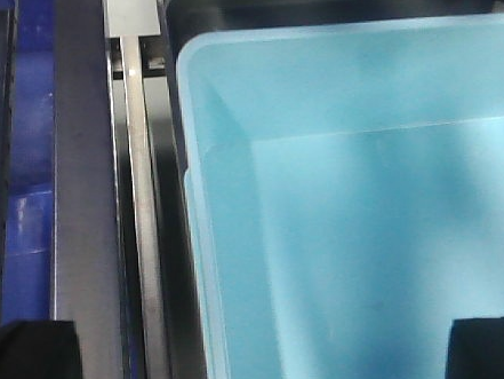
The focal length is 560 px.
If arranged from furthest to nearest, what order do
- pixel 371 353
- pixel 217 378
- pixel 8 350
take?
pixel 371 353 → pixel 217 378 → pixel 8 350

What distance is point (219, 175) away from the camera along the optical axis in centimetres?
33.1

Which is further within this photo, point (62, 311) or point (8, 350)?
point (62, 311)

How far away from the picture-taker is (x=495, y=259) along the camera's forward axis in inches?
12.51

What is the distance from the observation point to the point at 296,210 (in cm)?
32.3

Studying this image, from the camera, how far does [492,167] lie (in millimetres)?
341

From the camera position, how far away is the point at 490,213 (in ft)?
1.077

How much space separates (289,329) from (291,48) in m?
0.144

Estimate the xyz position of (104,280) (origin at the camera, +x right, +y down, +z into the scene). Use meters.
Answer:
(-0.083, 0.052, 0.319)

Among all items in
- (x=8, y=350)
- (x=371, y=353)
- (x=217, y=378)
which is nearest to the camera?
(x=8, y=350)

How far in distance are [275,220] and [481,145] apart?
0.138 metres

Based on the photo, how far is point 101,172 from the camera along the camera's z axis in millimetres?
355

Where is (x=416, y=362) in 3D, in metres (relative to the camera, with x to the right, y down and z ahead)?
(0.085, 0.090, 0.292)

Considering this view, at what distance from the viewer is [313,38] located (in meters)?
0.264

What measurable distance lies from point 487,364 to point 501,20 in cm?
23.0

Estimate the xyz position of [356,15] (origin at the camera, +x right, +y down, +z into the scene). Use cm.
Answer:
(9.1, -15.3, 49.8)

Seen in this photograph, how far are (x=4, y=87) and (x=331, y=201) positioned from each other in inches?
11.23

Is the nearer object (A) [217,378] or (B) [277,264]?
(A) [217,378]

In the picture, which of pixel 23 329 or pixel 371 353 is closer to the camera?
pixel 23 329

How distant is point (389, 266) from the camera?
1.022 feet

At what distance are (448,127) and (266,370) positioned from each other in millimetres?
185

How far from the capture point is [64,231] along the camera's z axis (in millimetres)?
333

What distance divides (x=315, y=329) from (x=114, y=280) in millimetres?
115
